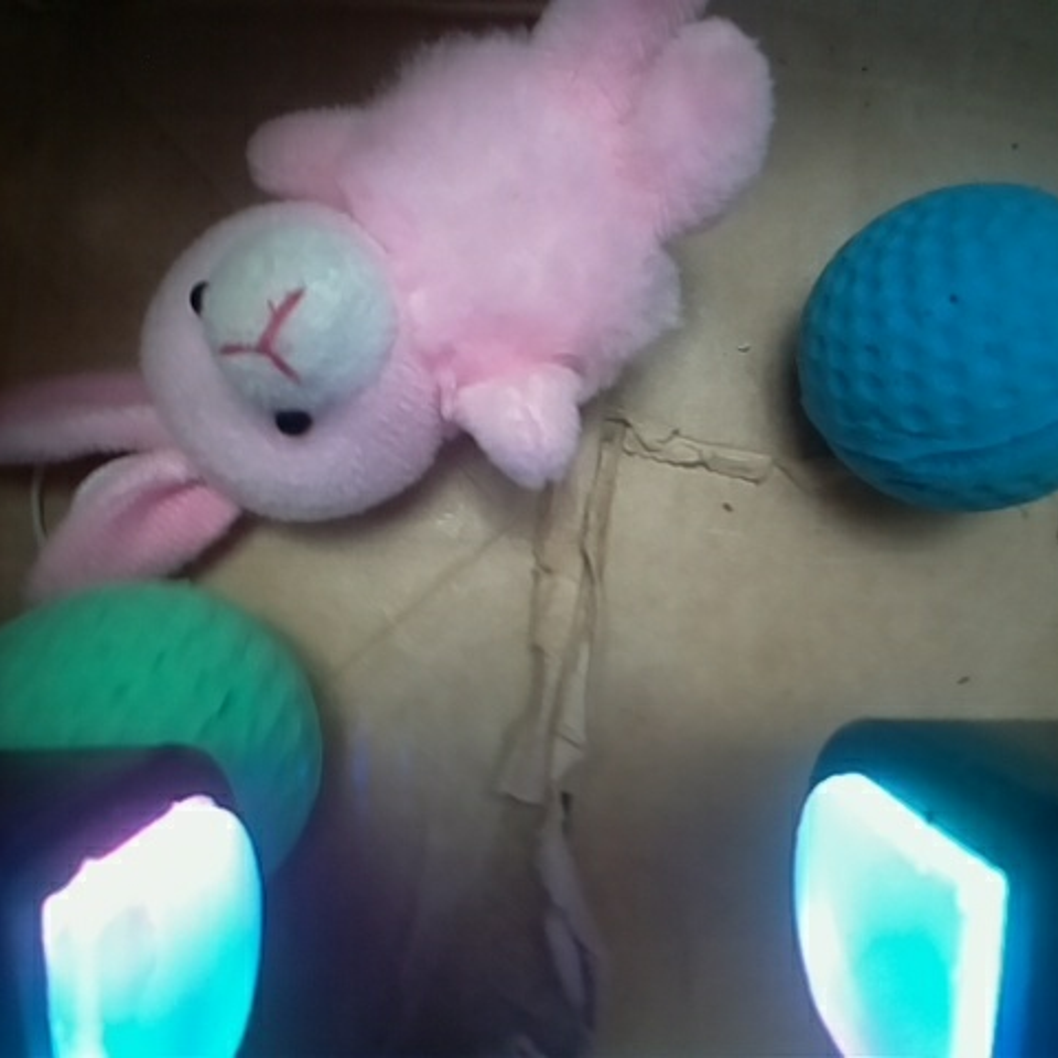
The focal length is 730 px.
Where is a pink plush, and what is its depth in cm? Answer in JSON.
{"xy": [455, 270], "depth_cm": 7.6}
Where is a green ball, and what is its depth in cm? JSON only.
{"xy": [126, 651], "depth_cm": 8.0}
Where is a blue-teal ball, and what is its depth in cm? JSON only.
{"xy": [979, 329], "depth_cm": 7.4}
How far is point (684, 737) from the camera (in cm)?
10.7
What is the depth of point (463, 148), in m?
0.075
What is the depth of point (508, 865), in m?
0.103
